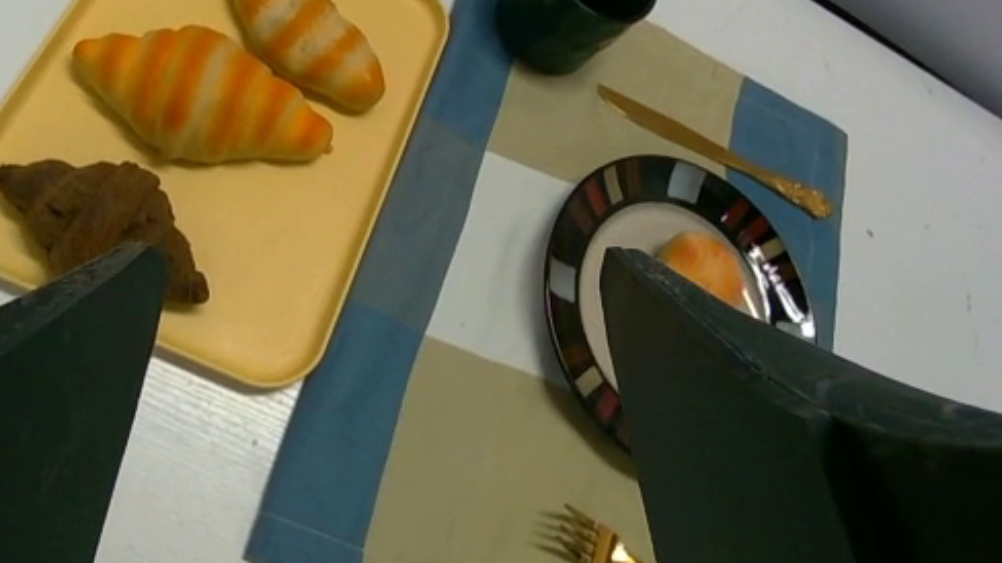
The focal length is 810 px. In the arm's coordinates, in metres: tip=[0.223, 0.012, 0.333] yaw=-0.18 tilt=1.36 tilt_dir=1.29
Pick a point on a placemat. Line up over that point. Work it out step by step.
Placemat: pixel (438, 434)
Spot straight below the gripper: (157, 455)
Offset right in the picture: about 0.157 m
Offset up in the picture: about 0.019 m
Picture right, in the arm's axes = (cos(yaw), sin(yaw)) = (cos(-0.18), sin(-0.18)) = (0.984, -0.179)
Picture up, in the arm's axes = (-sin(yaw), cos(yaw)) = (0.179, 0.984)
Move = offset right * picture right + offset up * picture up = 0.157 * (0.984, -0.179) + 0.019 * (0.179, 0.984) = (0.158, -0.009) m
Goal = tip + move = (0.223, 0.012) + (0.158, -0.009) = (0.381, 0.003) m
Distance to move = sqrt(0.158^2 + (-0.009)^2) = 0.158 m
Lined up before moving (within 0.02 m)? 0.158 >= 0.02, so no
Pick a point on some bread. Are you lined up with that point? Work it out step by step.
Bread: pixel (292, 23)
Spot straight below the gripper: (157, 455)
Offset right in the picture: about 0.042 m
Offset up in the picture: about 0.253 m
Picture right, in the arm's axes = (cos(yaw), sin(yaw)) = (cos(-0.18), sin(-0.18)) = (0.984, -0.179)
Picture up, in the arm's axes = (-sin(yaw), cos(yaw)) = (0.179, 0.984)
Move = offset right * picture right + offset up * picture up = 0.042 * (0.984, -0.179) + 0.253 * (0.179, 0.984) = (0.087, 0.241) m
Goal = tip + move = (0.223, 0.012) + (0.087, 0.241) = (0.310, 0.253) m
Distance to move = sqrt(0.087^2 + 0.241^2) = 0.256 m
Lined up (within 0.02 m)? 0.256 >= 0.02, so no
